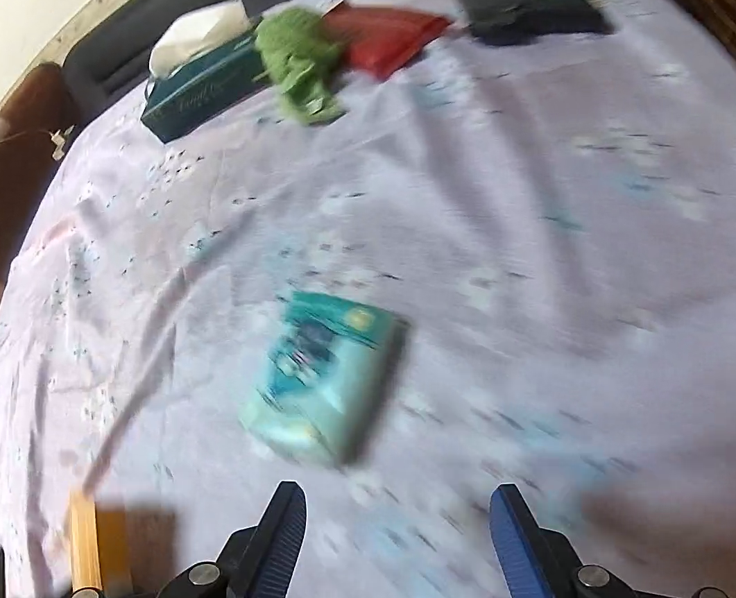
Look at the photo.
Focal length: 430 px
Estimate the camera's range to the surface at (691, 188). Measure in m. Roughly 0.175m.
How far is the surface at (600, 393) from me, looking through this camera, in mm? About 151mm.
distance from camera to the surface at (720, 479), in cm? It's 11.5cm away.
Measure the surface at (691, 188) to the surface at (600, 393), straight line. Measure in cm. approx 13.1cm
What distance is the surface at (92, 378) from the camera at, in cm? That's 28.1cm.
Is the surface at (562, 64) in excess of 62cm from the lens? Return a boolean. False
